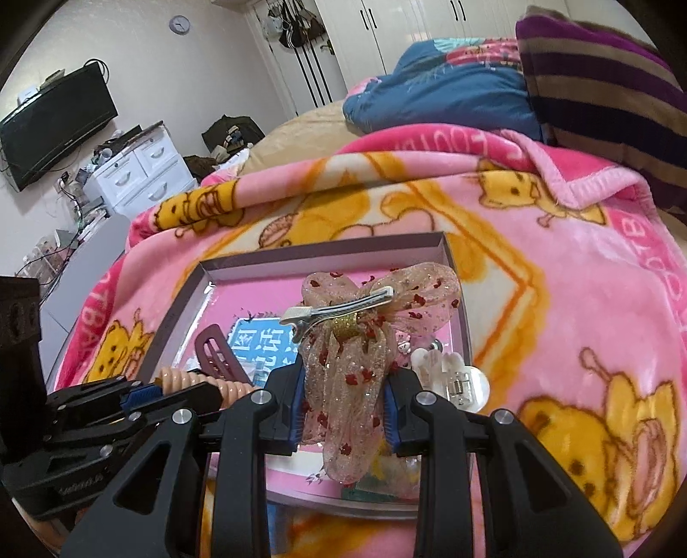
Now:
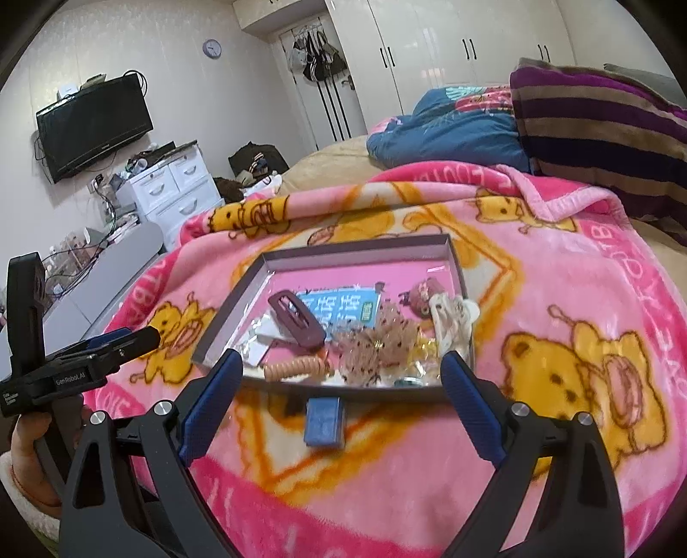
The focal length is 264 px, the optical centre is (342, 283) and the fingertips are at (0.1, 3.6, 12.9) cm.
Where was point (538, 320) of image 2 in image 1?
[566, 374]
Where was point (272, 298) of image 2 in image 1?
[200, 336]
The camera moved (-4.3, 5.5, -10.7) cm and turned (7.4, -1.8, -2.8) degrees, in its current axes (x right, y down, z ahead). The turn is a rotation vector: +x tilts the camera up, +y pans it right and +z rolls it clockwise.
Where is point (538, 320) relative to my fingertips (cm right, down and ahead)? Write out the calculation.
Same point in image 1: (566, 374)
Lens distortion: too large to triangulate
Depth ≈ 23.0 cm
Right of the camera ≈ 21.6 cm
Down from the camera ≈ 4.1 cm
From the fingertips = (right, down, depth) − fingertips = (21.6, 4.1, 23.0) − (0.1, 3.6, 12.9) = (21.5, 0.5, 10.1) cm
Would closing now pinch that exact spot? no
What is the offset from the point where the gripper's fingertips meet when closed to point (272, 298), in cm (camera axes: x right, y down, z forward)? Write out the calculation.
Same point in image 1: (200, 336)
Lens distortion: too large to triangulate
Depth ≈ 32.3 cm
Right of the camera = (x − centre x) × depth / focal length = (272 − 342) × 32.3 / 264 = -8.6 cm
Down from the camera = (y − centre y) × depth / focal length = (298 − 283) × 32.3 / 264 = 1.8 cm
From the fingertips = (right, down, depth) − fingertips = (-8.6, 1.8, 32.3) − (0.1, 3.6, 12.9) = (-8.7, -1.8, 19.4) cm
Would closing now pinch that exact spot? no
